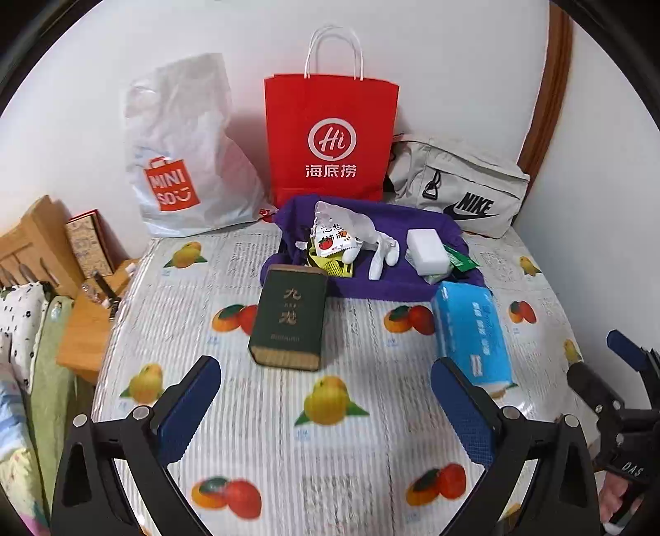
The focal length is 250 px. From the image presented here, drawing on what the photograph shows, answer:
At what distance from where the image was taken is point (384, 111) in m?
0.359

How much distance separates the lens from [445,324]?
31.6 cm

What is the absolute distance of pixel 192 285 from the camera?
0.375 metres

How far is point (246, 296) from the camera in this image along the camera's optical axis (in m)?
0.370

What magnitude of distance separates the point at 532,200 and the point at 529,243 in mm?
140

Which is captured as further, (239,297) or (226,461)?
(239,297)

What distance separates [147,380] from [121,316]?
0.137 metres

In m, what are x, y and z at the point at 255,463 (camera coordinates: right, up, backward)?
(-0.079, -0.199, -0.227)

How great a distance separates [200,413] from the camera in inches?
3.30

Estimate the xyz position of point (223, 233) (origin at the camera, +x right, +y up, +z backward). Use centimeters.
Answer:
(-19.8, 10.1, -45.4)

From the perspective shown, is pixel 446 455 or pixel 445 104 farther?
pixel 445 104

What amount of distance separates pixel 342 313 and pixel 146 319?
0.311m

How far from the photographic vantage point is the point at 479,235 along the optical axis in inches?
20.44

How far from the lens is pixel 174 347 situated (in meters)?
0.306

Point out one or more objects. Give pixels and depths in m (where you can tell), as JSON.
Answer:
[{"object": "snack packet", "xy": [332, 240], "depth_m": 0.382}, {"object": "dark green box", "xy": [289, 321], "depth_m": 0.277}, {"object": "white glove", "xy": [382, 251], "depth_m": 0.387}, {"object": "purple cloth", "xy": [429, 225]}, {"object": "red paper bag", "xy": [330, 135], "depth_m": 0.389}, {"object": "blue tissue pack", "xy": [474, 330], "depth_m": 0.285}]

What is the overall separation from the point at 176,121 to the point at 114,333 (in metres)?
0.343

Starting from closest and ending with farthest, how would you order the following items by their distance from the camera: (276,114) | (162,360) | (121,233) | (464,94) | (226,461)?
(226,461) → (162,360) → (276,114) → (464,94) → (121,233)

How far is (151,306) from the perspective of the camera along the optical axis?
34.3cm
